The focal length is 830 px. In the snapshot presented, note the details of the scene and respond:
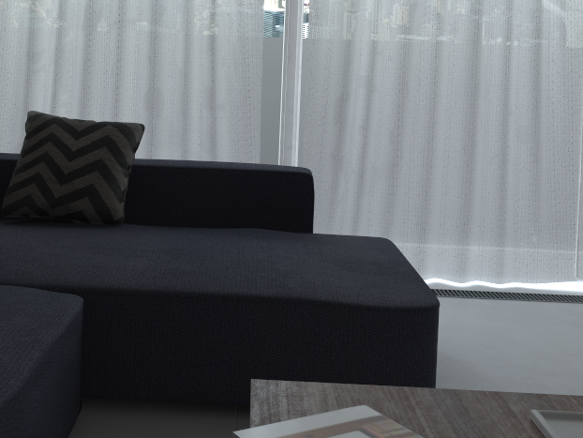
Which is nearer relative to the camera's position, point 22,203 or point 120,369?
point 120,369

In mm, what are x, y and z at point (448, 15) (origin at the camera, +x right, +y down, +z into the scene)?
(637, -822, 3332)

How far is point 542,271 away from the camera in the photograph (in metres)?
3.49

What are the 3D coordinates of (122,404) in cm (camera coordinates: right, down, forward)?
(-42, 45, 208)

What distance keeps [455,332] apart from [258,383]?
1.63 meters

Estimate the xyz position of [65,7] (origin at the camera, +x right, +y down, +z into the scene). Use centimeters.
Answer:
(-93, -86, 328)

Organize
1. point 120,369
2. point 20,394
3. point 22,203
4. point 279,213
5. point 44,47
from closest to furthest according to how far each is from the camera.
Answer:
point 20,394 < point 120,369 < point 22,203 < point 279,213 < point 44,47

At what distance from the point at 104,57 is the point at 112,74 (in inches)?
3.1

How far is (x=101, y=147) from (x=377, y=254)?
3.08 ft

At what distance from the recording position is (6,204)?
2572 millimetres

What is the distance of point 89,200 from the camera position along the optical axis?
2.57m

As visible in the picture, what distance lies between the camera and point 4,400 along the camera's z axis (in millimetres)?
1321

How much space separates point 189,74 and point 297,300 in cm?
162

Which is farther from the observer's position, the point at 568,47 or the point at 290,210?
the point at 568,47

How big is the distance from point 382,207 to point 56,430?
198 cm

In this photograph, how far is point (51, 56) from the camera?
11.0ft

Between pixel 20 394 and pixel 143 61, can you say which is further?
pixel 143 61

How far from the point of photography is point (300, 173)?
2793 mm

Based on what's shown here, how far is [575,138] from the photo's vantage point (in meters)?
3.41

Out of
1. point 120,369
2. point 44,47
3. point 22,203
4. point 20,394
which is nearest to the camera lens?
point 20,394

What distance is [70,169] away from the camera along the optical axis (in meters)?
2.60

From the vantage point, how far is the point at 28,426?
144cm

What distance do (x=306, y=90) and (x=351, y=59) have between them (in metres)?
0.22
